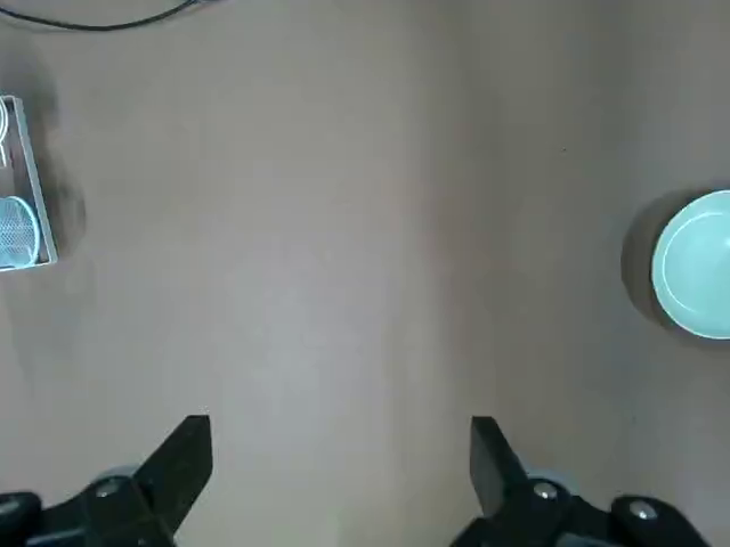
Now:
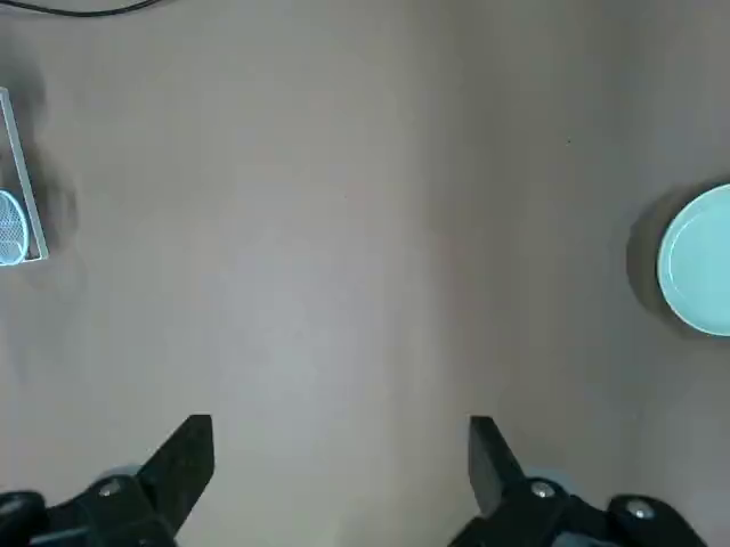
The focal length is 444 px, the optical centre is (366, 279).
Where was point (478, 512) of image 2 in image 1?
[480, 512]
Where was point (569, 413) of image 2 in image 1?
[567, 415]
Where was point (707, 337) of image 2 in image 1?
[703, 340]
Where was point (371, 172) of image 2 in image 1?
[372, 179]
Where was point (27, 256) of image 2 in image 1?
[37, 260]
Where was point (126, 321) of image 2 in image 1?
[132, 324]
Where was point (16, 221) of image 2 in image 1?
[28, 226]
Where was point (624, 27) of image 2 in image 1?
[616, 40]
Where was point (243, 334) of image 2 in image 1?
[247, 337]
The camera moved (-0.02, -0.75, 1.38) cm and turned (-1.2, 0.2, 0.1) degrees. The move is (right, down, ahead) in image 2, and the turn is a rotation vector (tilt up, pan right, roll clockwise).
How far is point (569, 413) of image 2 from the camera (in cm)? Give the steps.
Match in image 1: (567, 415)
Lens distortion: small
Without the rotation = (567, 415) rotated by (1.2, -0.2, -0.1) degrees = (564, 404)
Disparity in y = 404 − 413 = -9 px, too small to triangulate
Estimated depth ≈ 61.8 cm
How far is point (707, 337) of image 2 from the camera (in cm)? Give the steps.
Match in image 1: (703, 340)
Lens distortion: small
Without the rotation = (703, 340) rotated by (1.2, -0.2, -0.1) degrees = (700, 330)
Disparity in x = 700 − 707 = -7 px, too small to triangulate
Estimated depth ≈ 60.1 cm
